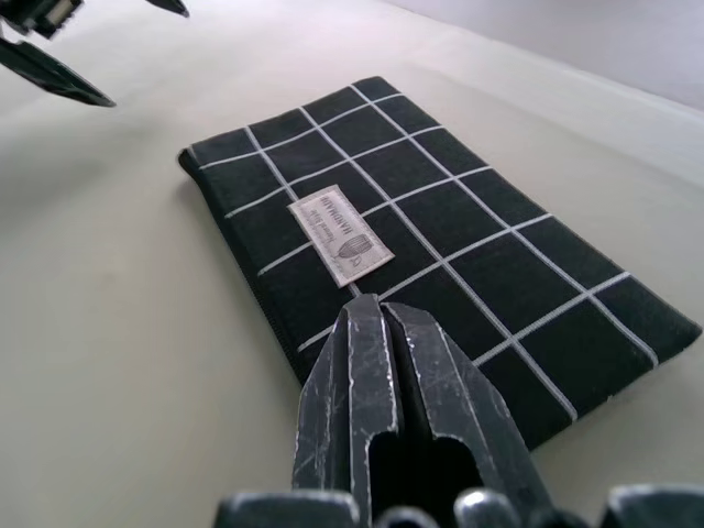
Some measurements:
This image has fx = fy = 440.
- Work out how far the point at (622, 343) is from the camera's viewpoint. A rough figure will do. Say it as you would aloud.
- six inches
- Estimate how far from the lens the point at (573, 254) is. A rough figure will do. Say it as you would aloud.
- seven inches
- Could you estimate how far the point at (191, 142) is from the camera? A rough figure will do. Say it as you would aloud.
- ten inches
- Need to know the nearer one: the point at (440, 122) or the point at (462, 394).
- the point at (462, 394)
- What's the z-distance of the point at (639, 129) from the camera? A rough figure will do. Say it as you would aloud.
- nine inches
